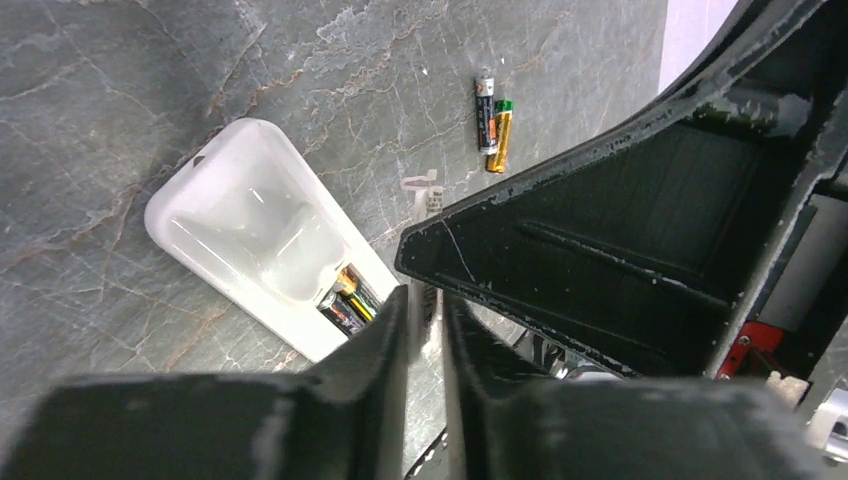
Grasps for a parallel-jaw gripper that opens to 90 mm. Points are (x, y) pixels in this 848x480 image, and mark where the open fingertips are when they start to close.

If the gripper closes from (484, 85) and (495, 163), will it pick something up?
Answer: No

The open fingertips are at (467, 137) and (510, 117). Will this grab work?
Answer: Yes

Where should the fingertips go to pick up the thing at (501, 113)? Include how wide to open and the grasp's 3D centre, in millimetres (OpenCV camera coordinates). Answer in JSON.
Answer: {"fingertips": [[460, 150], [517, 116]], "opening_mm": 65, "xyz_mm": [36, -64, 254]}

